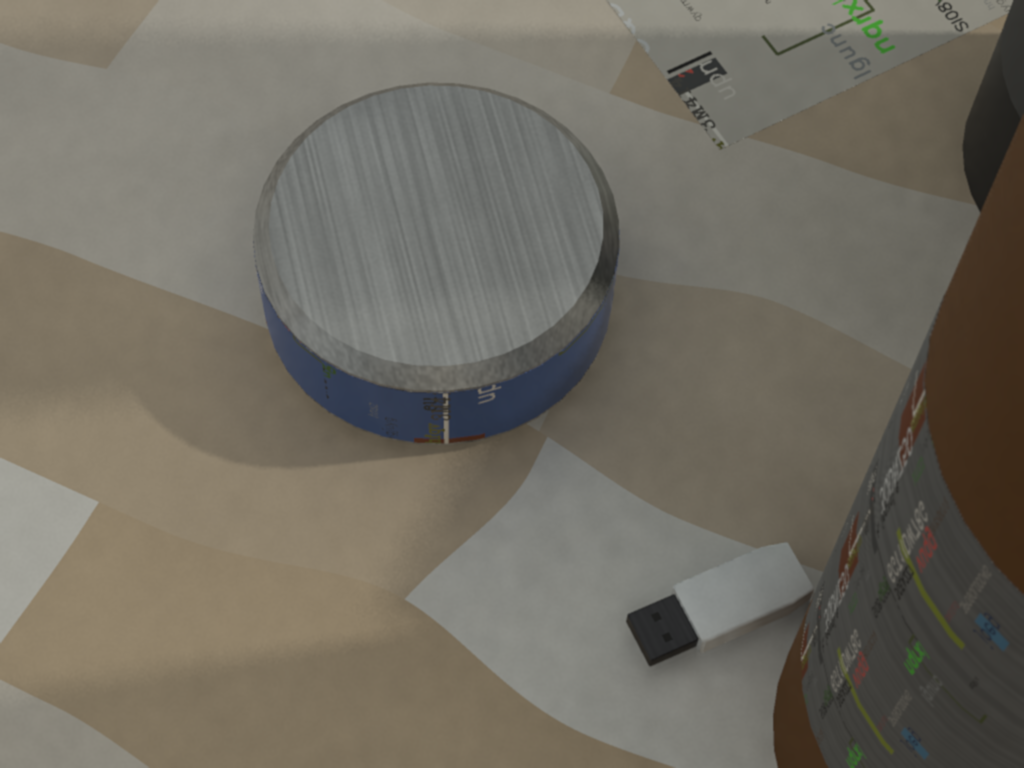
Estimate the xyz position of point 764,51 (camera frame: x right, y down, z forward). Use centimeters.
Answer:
(6.7, -8.9, 49.8)

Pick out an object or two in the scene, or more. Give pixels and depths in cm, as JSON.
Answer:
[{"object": "USB stick", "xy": [722, 604], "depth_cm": 41.4}]

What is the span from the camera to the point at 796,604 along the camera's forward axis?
1.370 ft

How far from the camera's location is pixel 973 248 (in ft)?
0.827

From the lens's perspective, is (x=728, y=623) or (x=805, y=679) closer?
(x=805, y=679)

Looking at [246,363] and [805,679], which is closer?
[805,679]

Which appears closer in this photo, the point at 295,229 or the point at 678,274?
the point at 295,229

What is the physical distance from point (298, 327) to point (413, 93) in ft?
0.223

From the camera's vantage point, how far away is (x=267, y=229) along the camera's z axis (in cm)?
42.7

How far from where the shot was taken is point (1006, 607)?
26.4cm

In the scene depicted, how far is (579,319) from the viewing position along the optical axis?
420 millimetres

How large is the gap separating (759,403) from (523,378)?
64mm

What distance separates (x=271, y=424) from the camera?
442 mm

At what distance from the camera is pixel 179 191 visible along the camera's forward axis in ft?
1.552

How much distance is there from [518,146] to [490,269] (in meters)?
0.035

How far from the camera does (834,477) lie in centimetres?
43.9

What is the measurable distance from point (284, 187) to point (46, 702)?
0.128 meters

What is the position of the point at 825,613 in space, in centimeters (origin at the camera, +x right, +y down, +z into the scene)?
(5.9, 4.3, 34.9)
